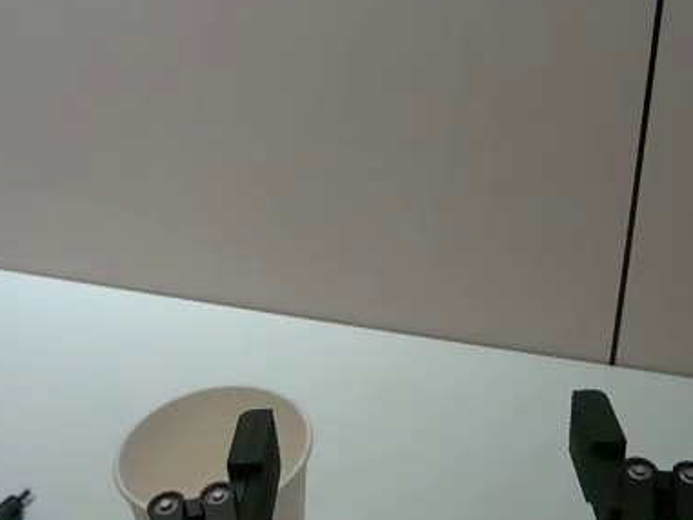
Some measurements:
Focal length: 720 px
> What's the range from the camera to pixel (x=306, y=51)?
It's 54.7 cm away.
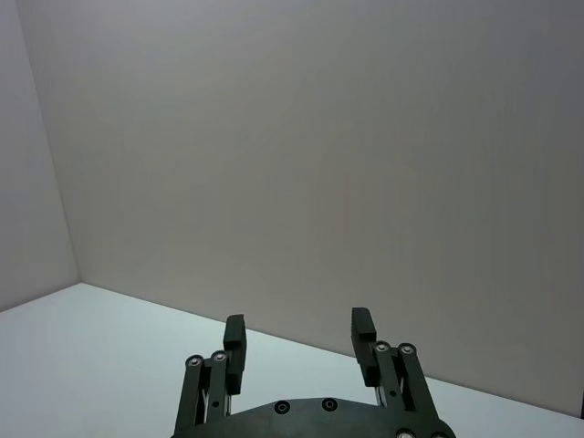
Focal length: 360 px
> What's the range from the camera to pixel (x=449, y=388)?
It's 44.4 cm away.
